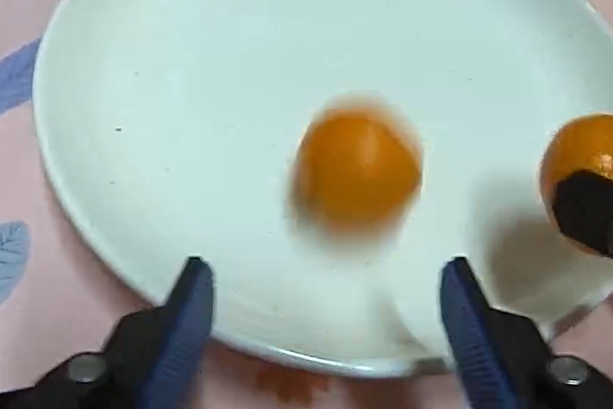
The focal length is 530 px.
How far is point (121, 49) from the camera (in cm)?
21.1
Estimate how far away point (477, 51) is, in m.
0.254
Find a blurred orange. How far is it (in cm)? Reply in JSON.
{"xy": [356, 174], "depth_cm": 16.2}
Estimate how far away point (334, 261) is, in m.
0.174
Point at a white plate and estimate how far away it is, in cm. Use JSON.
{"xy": [186, 66], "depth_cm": 22.1}
